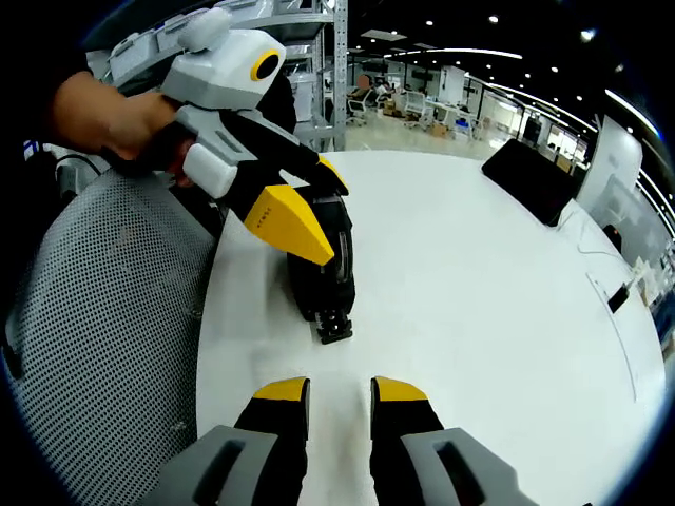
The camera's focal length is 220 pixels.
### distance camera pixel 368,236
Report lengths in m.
0.245

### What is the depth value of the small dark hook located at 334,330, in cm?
16.0

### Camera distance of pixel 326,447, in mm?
110

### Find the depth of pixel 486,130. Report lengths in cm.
326.1

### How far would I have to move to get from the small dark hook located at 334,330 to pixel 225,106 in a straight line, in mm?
183

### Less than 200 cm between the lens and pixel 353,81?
No

